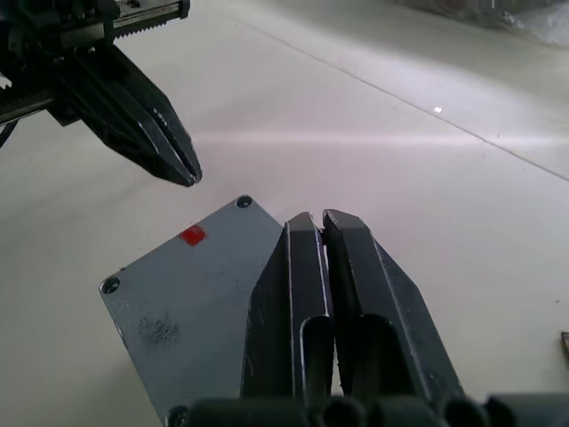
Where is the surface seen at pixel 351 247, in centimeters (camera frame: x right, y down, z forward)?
(1.4, 0.7, 7.2)

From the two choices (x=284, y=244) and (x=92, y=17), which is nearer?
(x=284, y=244)

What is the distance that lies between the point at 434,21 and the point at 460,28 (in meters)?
0.034

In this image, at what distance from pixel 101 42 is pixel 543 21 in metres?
0.391

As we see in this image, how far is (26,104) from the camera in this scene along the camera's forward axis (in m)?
0.142

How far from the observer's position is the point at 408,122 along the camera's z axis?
11.04 inches

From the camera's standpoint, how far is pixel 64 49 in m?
0.142

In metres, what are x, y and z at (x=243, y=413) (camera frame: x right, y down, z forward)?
(-0.006, 0.029, 0.051)

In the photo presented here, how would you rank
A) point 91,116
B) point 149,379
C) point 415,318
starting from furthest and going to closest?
point 91,116 > point 149,379 > point 415,318

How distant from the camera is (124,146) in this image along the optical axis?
0.484ft

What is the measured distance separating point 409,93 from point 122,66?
9.57 inches

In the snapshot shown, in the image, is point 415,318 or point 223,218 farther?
point 223,218

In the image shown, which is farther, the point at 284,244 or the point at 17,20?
the point at 17,20

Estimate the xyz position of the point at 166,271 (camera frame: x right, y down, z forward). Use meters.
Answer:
(-0.046, 0.024, 0.136)

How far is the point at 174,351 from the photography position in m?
0.113

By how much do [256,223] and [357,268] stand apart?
3.34 inches

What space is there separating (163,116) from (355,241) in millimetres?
110

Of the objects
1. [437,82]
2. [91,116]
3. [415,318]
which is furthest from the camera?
[437,82]

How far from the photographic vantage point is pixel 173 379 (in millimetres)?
108

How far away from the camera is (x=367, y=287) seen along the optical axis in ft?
0.210

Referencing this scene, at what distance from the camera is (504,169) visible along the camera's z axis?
0.776 feet

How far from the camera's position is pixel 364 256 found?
70 mm
